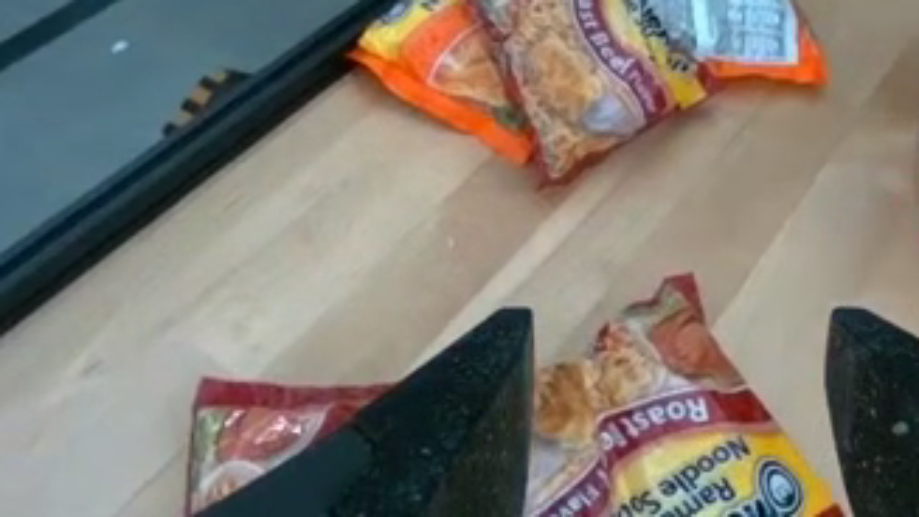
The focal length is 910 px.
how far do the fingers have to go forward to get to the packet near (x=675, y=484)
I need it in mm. 160 mm
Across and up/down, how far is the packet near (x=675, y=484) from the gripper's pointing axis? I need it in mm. 18 mm to the right, 147 mm down
